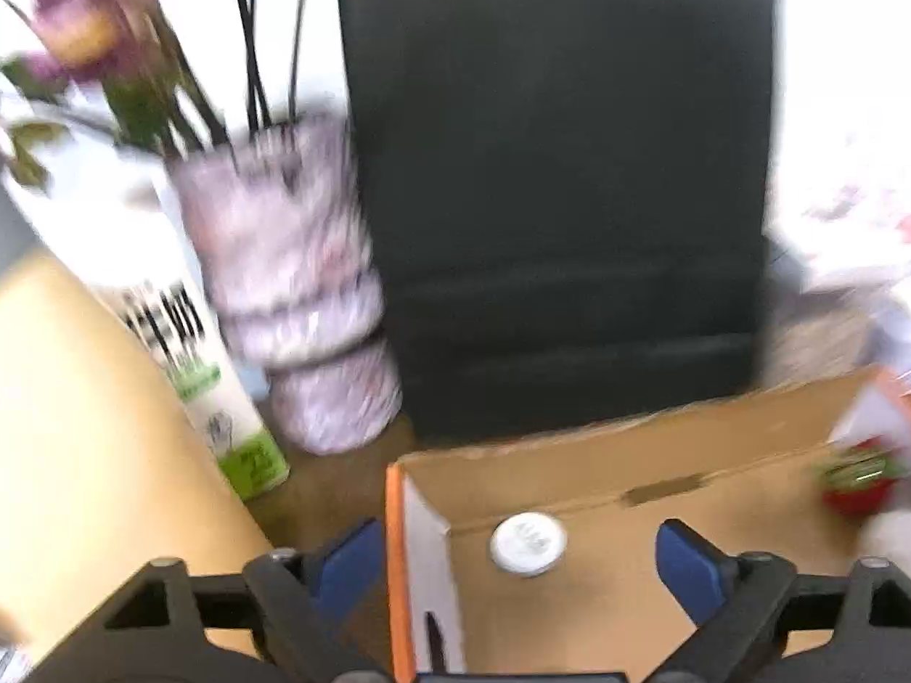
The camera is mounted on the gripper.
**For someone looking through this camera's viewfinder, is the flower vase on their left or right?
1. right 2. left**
2

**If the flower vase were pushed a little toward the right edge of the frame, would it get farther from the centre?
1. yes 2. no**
2

